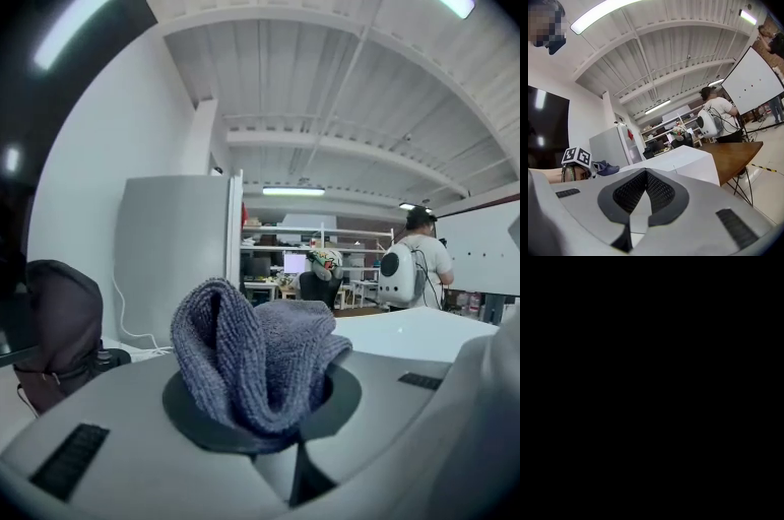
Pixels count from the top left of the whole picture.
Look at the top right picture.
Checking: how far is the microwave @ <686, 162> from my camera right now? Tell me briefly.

Approximately 0.18 m.

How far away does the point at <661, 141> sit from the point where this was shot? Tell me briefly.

Roughly 3.16 m from the viewpoint.

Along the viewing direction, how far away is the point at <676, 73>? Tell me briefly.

It's roughly 2.17 m from the lens.

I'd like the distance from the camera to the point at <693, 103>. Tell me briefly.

It's roughly 4.30 m from the lens.

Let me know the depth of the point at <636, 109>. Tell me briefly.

Depth: 3.45 m.

